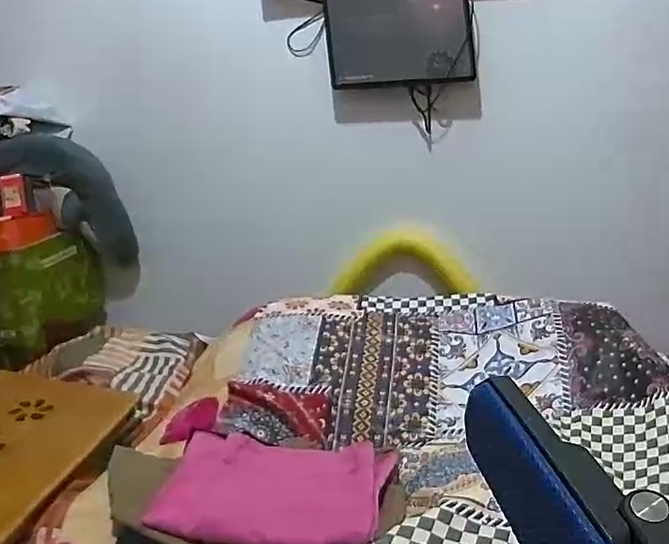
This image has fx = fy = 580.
(1) Where along the depth axis is the wooden lap table near x=37, y=445, counting from the camera?
Solution: Roughly 2.6 feet.
(2) Estimate the distance that separates the wooden lap table near x=37, y=445 and the point at x=345, y=152.
Solution: Straight line: 3.8 feet.
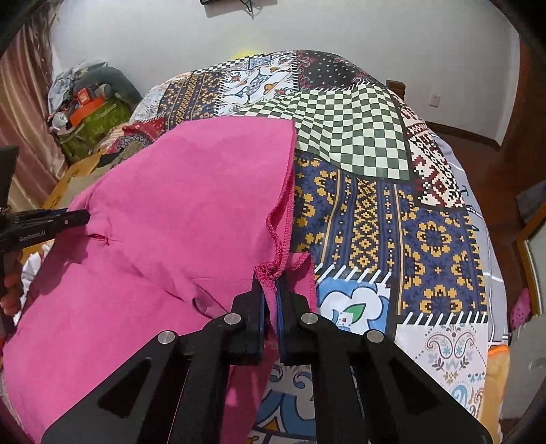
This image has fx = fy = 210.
(3) Where along the depth axis is the patchwork bedspread near x=392, y=204, counting from the camera?
Solution: Roughly 0.6 feet.
(4) Estimate the distance that separates the patchwork bedspread near x=392, y=204 and the point at x=308, y=171.
Solution: Straight line: 0.3 feet.
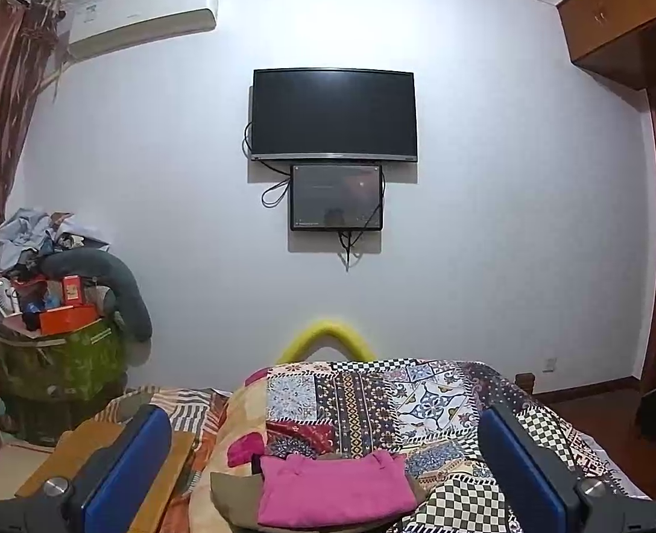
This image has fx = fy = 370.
(5) Where along the depth axis is the point at x=588, y=193, counting from the camera?
Solution: Roughly 5.6 feet.
(6) Estimate the distance that separates the point at x=220, y=279 and the television near x=333, y=114.
Solution: Straight line: 2.9 feet.
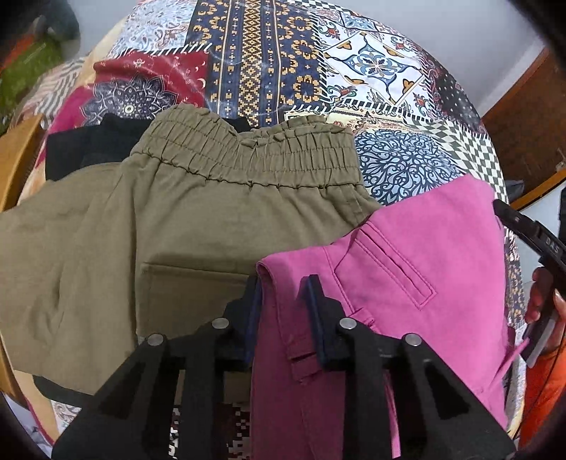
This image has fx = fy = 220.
(7) Where along the depth axis is the olive pants near x=170, y=212, counting from the camera?
Solution: Roughly 0.4 feet.
(8) Estimate the distance that separates the pink pants near x=407, y=255 and the point at x=329, y=288.
Solution: Straight line: 0.2 feet.
